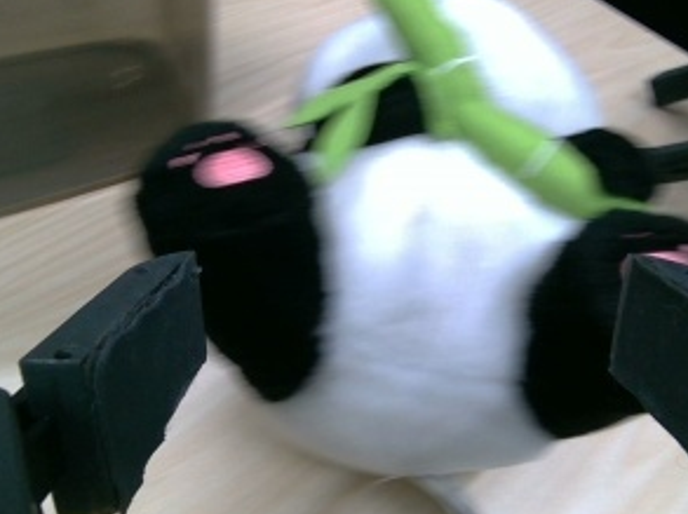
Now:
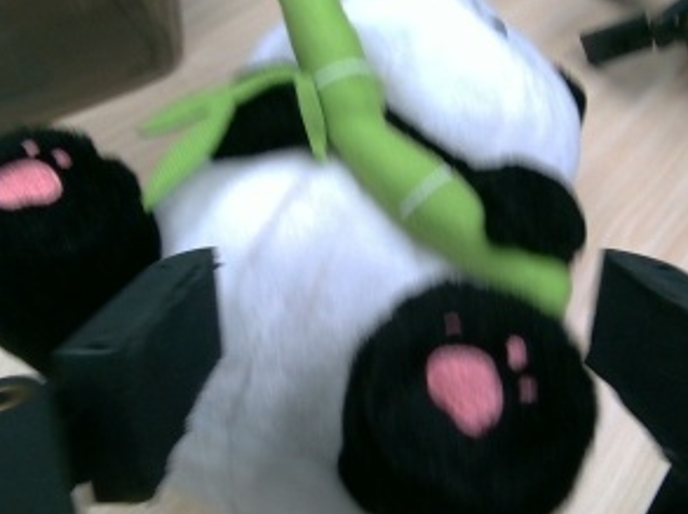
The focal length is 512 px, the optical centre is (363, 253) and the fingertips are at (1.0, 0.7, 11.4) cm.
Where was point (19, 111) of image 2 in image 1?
[36, 186]
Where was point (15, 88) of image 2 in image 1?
[33, 164]
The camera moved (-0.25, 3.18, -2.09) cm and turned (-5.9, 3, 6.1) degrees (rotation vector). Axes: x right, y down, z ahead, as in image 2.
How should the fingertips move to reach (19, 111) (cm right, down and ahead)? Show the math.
Match in image 1: (36, 186)
Lens distortion: small
Without the rotation = (36, 186) rotated by (5.9, -3, -6.1) degrees = (-17, 167)
Parallax in y = 167 − 111 = 56 px
Pixels from centre = 167 − 253 = -86 px
Depth = (focal length × move down − pixels from centre × move ahead) / parallax = (512 × 3.18 − (-86) × (-2.09)) / 56 = (1628.16 − 179.74) / 56 = 1448.42 / 56 = 25.9 cm
Right of the camera ≈ -17.6 cm
Down from the camera ≈ -7.3 cm
From the fingertips = (right, down, depth) − fingertips = (-17.6, -7.3, 25.9) − (1.0, 0.7, 11.4) = (-18.6, -8.0, 14.5) cm
Would the fingertips close on that exact spot? no
